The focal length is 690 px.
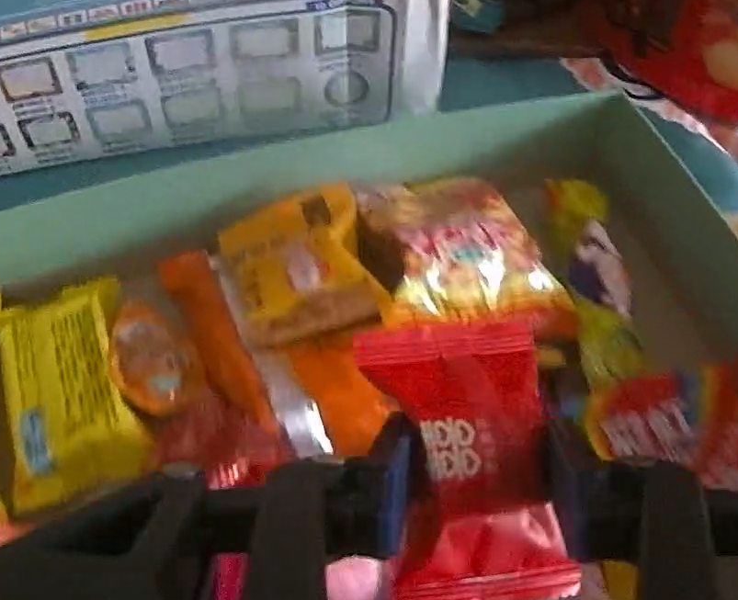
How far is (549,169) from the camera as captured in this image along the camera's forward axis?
32.4 cm

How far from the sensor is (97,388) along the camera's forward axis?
0.250m

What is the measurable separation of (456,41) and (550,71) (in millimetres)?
62

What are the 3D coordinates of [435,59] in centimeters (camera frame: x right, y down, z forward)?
(3.2, -12.4, 33.6)

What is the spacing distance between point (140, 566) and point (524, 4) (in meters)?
0.438

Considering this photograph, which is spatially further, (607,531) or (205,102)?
(205,102)

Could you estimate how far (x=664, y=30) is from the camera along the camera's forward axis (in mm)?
351

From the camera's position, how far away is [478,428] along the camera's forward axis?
5.44 inches

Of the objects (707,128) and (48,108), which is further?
(707,128)

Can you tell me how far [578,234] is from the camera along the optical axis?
0.293 metres

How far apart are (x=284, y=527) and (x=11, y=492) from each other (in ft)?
0.676

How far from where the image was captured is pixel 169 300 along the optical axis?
28.6cm

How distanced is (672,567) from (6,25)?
332 millimetres

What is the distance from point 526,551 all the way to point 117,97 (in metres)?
0.296

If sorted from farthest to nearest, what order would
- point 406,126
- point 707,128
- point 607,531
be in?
1. point 707,128
2. point 406,126
3. point 607,531

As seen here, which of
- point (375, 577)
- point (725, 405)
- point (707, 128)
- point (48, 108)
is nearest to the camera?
point (375, 577)

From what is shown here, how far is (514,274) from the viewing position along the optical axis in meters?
0.258

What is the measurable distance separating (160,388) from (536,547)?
16.5 centimetres

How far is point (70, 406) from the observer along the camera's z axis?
24.5 cm

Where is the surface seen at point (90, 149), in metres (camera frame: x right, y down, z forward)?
(-0.157, -0.080, 0.352)

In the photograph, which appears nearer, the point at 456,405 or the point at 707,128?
the point at 456,405

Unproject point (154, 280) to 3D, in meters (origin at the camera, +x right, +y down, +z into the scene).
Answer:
(-0.097, -0.008, 0.297)

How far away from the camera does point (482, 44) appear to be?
39.9 cm
